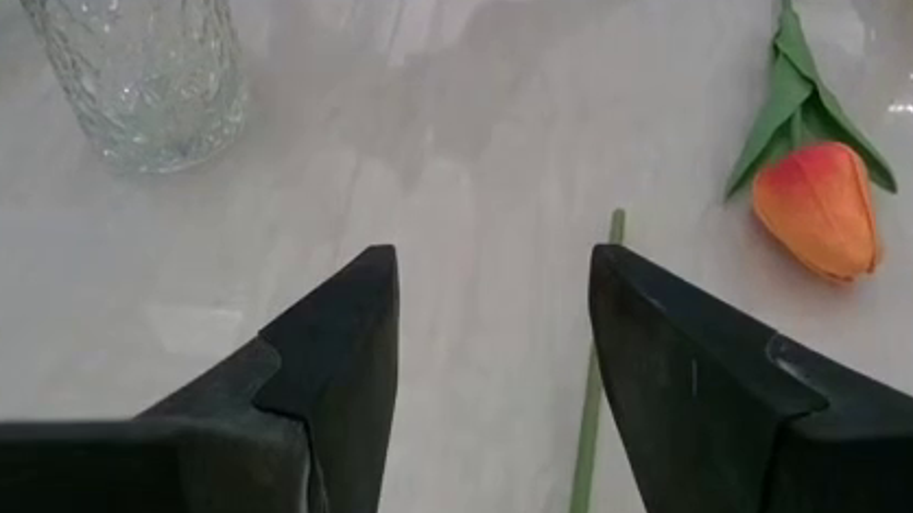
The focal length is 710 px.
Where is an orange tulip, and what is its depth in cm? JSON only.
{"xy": [811, 204], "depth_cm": 21.6}
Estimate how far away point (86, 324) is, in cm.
21.7
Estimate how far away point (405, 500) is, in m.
0.181
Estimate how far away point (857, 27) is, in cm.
32.4
